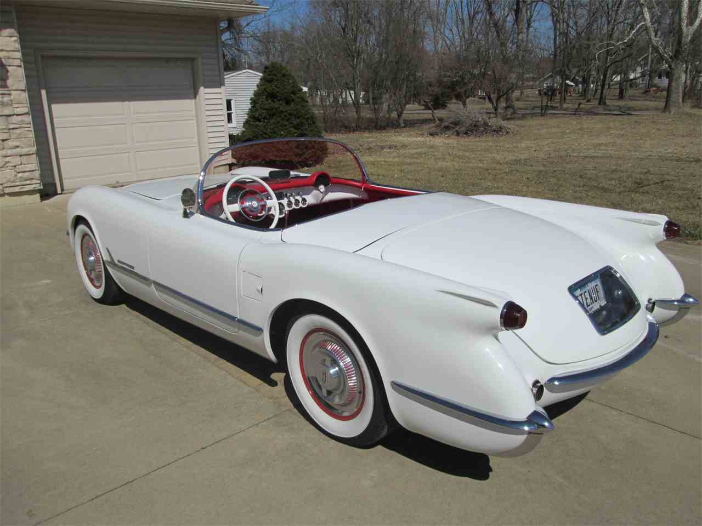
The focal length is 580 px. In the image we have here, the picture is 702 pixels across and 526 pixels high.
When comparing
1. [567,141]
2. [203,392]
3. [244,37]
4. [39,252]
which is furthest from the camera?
[244,37]

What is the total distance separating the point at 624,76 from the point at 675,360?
45.1m

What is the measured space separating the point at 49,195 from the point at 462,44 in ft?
74.3

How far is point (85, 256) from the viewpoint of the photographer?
4527 millimetres

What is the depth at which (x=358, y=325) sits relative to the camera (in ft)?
7.98

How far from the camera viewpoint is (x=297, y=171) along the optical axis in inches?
168

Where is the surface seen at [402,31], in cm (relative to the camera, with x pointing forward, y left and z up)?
(2450, -216, 974)

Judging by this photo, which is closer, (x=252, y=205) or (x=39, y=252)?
(x=252, y=205)

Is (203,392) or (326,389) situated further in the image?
(203,392)

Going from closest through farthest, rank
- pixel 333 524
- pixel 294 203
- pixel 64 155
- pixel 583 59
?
pixel 333 524, pixel 294 203, pixel 64 155, pixel 583 59

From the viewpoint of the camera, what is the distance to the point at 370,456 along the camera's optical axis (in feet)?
8.78

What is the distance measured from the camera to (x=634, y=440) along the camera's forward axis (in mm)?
2793

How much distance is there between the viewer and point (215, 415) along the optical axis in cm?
301

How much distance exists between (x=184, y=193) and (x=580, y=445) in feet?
8.24

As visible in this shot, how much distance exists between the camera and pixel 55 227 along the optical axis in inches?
283

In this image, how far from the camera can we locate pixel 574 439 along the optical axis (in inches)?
110

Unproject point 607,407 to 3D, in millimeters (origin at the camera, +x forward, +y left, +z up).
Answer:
(3082, -1356, -767)

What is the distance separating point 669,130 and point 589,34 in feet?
76.3

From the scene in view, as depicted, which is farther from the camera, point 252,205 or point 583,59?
point 583,59

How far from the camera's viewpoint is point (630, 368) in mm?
3502

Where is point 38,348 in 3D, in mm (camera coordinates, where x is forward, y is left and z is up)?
(3801, 2040, -556)

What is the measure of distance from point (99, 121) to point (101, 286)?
6.41 m

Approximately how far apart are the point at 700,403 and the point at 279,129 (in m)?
10.7
